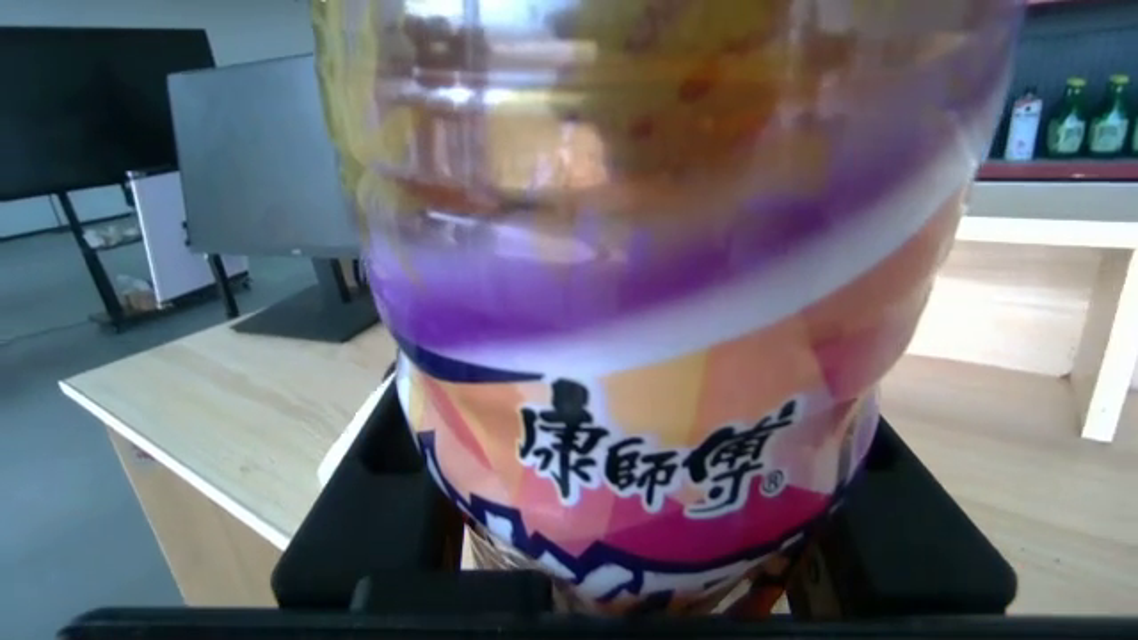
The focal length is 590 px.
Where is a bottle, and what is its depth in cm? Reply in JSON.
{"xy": [1069, 121], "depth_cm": 148.8}
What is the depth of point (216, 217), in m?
0.971
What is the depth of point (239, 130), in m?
0.886
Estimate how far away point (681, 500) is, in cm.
6.7
